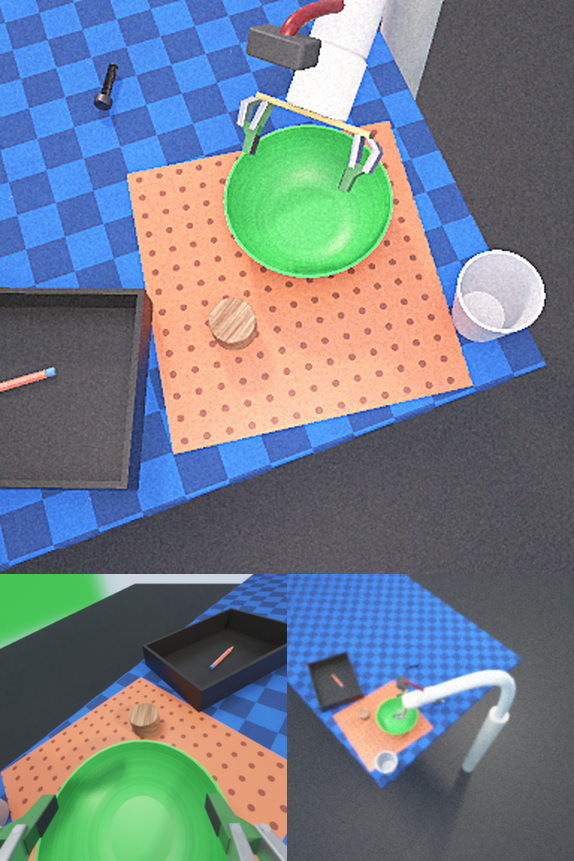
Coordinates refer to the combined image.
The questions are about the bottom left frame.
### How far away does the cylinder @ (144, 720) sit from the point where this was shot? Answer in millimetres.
Approximately 266 mm.

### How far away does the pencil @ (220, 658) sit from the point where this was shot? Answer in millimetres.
Approximately 376 mm.

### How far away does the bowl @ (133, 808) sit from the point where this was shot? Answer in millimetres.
Approximately 216 mm.

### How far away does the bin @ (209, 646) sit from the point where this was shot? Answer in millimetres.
Approximately 430 mm.

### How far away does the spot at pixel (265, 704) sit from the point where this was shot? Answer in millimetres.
Approximately 291 mm.

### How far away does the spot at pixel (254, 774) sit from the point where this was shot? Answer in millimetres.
Approximately 221 mm.

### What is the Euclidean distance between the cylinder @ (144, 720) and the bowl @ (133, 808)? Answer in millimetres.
Approximately 126 mm.

